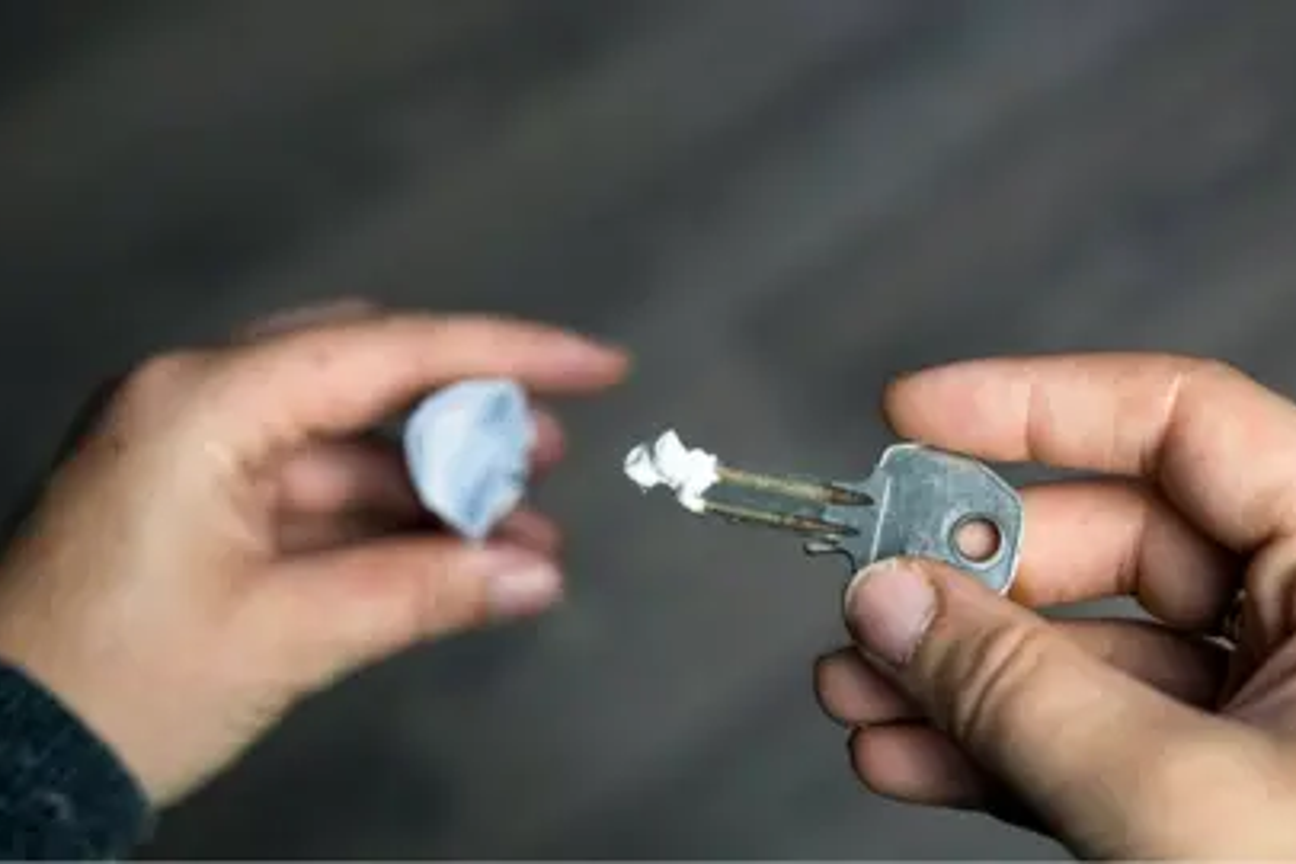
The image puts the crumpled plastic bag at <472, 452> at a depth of 0.446 meters.
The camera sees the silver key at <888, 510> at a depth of 0.410 meters.
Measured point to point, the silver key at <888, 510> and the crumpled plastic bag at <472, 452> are 0.076 meters apart.
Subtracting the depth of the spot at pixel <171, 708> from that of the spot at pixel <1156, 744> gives -0.072 meters.
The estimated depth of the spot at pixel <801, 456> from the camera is 0.568 meters.
